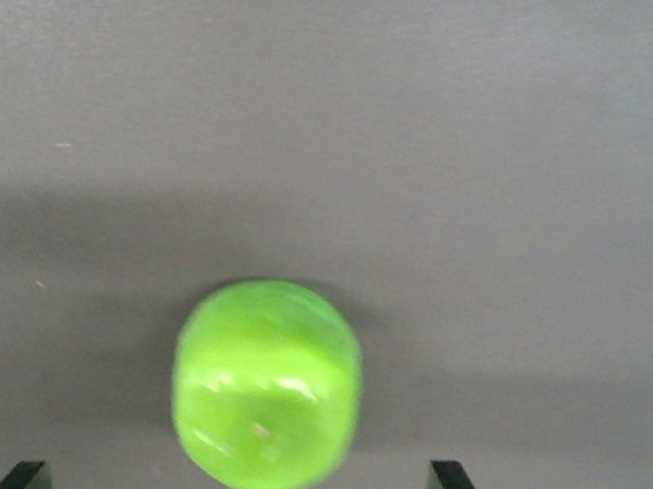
Check if the apple at pixel x=266, y=387 is closer to camera than the surface at x=347, y=81. Return a boolean.
Answer:
true
What's the depth of the surface at x=212, y=48 in this frame?
Answer:
248 millimeters
Of the two, the surface at x=253, y=334 and the surface at x=179, y=303, which is closest to the camera?
Answer:
the surface at x=253, y=334
What distance is the surface at x=214, y=332 from the camera at?
Answer:
222 millimeters
